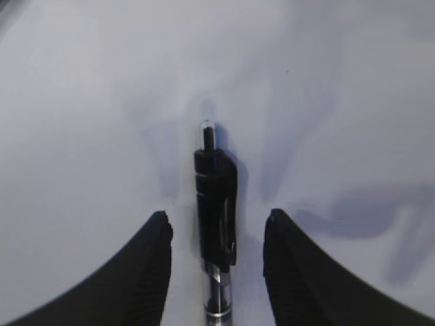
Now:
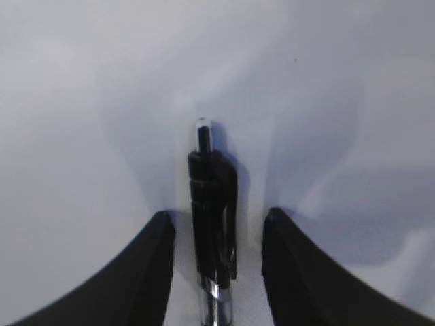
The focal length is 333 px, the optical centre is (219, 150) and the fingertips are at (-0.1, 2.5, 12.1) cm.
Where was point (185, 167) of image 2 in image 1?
[190, 162]
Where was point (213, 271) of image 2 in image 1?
[215, 256]
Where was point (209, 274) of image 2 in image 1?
[212, 259]
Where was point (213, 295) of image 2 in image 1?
[215, 278]
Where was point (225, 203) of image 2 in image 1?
[227, 195]
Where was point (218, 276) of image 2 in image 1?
[219, 261]
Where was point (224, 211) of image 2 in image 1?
[225, 203]
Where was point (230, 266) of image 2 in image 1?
[230, 253]
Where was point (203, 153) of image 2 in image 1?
[207, 151]
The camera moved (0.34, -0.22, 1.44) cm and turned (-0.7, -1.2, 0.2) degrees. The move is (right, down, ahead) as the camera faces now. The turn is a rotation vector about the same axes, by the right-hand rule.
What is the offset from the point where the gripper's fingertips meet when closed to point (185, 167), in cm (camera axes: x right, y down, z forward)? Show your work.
In image 1: (190, 162)
Lens distortion: small
With the camera's turn undone = (190, 162) rotated by (0.7, 1.2, -0.2) degrees = (197, 158)
Shift in x = 197 − 185 = 12 px
Pixels from centre = 197 − 219 = -22 px
Depth = (focal length × move right − pixels from centre × move ahead) / shift = (333 × 0.34 − (-22) × 1.44) / 12 = (113.22 − (-31.68)) / 12 = 144.9 / 12 = 12.1 cm
Right of the camera = (x − centre x) × depth / focal length = (185 − 219) × 12.1 / 333 = -1.2 cm
Down from the camera = (y − centre y) × depth / focal length = (167 − 150) × 12.1 / 333 = 0.6 cm
Offset = (right, down, depth) − fingertips = (-1.2, 0.6, 12.1) − (-0.1, 2.5, 12.1) = (-1.1, -1.9, 0.0) cm
If I closed now, would that point be between the fingertips? maybe
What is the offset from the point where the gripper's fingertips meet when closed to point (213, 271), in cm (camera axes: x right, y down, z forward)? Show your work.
In image 1: (215, 256)
Lens distortion: small
With the camera's turn undone = (215, 256) rotated by (0.7, 1.2, -0.2) degrees = (222, 252)
Shift in y = 252 − 271 = -19 px
Pixels from centre = 252 − 150 = 102 px
Depth = (focal length × move down − pixels from centre × move ahead) / shift = (333 × (-0.22) − 102 × 1.44) / (-19) = (-73.26 − 146.88) / (-19) = -220.14 / (-19) = 11.6 cm
Right of the camera = (x − centre x) × depth / focal length = (213 − 219) × 11.6 / 333 = -0.2 cm
Down from the camera = (y − centre y) × depth / focal length = (271 − 150) × 11.6 / 333 = 4.2 cm
Offset = (right, down, depth) − fingertips = (-0.2, 4.2, 11.6) − (-0.1, 2.5, 12.1) = (-0.1, 1.7, -0.5) cm
If I closed now, would that point be between the fingertips? maybe
